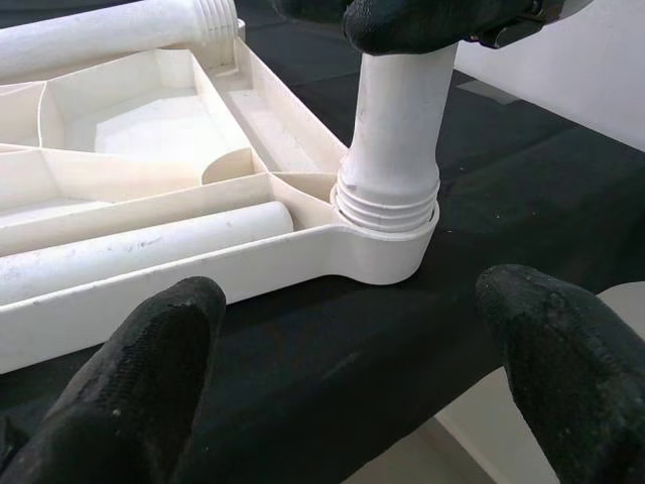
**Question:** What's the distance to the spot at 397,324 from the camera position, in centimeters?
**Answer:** 20.3 cm.

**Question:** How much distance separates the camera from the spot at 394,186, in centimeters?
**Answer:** 18.5 cm.

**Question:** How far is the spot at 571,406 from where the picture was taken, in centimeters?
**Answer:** 6.7 cm.

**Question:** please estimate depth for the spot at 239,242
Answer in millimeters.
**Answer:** 198 mm.

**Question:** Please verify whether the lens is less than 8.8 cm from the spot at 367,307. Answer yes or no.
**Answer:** No.

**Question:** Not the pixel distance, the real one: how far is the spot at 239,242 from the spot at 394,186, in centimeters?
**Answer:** 7.8 cm.

